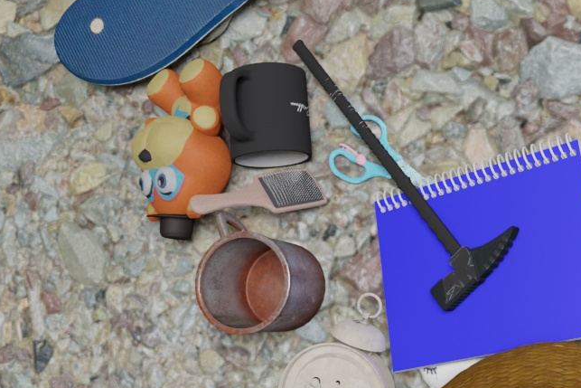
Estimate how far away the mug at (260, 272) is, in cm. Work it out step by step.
Edges: (194, 279), (325, 279)
Actual size across the line of sight ≈ 12.2 cm
Size in the image = 325 − 194 = 131 px
Focal length ≈ 830 px
Depth = focal length × actual size / size in the image = 830 × 12.2 / 131 = 77.3 cm
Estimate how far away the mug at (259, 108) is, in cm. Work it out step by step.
Edges: (265, 62), (265, 168)
Actual size across the line of sight ≈ 10.2 cm
Size in the image = 168 − 62 = 106 px
Depth = focal length × actual size / size in the image = 830 × 10.2 / 106 = 79.9 cm
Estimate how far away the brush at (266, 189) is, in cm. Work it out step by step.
Edges: (188, 206), (319, 184)
Actual size across the line of sight ≈ 12.5 cm
Size in the image = √((319 − 188)² + (206 − 184)²) = 133 px
Depth = focal length × actual size / size in the image = 830 × 12.5 / 133 = 78.0 cm
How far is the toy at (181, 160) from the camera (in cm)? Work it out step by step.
Edges: (166, 69), (187, 240)
Actual size across the line of sight ≈ 17.2 cm
Size in the image = √((187 − 166)² + (240 − 69)²) = 172 px
Depth = focal length × actual size / size in the image = 830 × 17.2 / 172 = 83.0 cm
